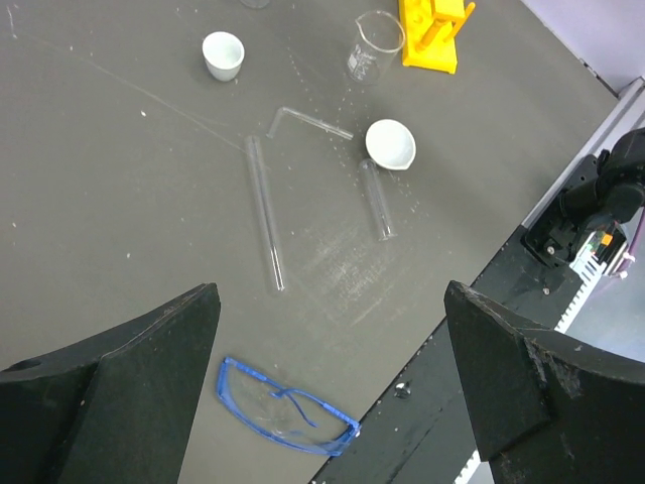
Q1. Should a stitched panorama frame go on the left or right edge to reveal more space on the side of the gripper opposite the long tube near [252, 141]?
A1. Right.

Q2. Would a rightward sideways sweep of the gripper, in the camera's view, be the direction that could clip the long tube?
A2. No.

